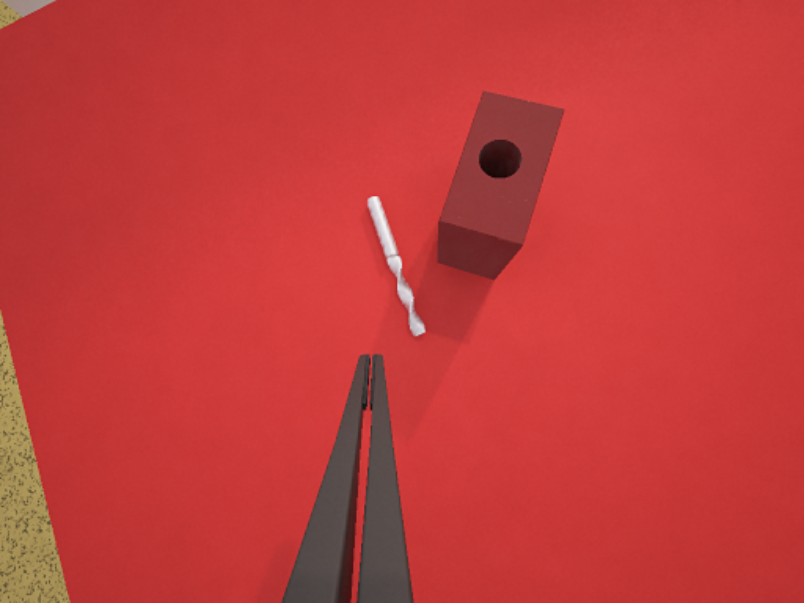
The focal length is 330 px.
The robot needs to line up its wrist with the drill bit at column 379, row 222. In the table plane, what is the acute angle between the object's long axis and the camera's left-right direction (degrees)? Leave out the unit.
71
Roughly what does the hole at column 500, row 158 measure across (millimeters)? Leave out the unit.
18
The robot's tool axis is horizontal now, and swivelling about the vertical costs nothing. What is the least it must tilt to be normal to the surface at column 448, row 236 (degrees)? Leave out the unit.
0
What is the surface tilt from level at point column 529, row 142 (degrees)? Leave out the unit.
0
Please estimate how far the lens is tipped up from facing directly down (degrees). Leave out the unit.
10
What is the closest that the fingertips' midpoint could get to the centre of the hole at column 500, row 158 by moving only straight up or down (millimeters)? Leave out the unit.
101
